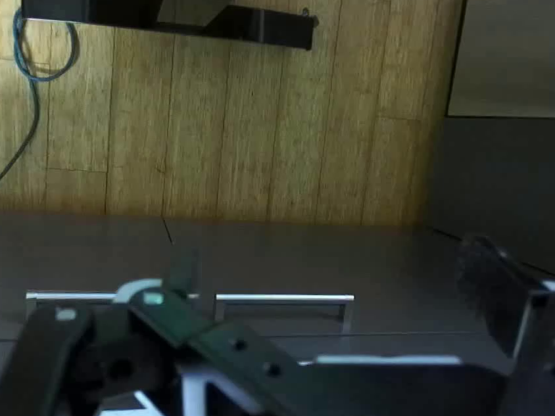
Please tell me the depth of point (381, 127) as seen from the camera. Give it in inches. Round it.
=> 47
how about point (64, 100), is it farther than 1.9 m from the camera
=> no
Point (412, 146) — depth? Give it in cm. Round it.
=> 121
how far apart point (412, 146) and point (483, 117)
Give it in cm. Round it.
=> 18
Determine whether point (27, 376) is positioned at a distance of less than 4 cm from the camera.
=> no
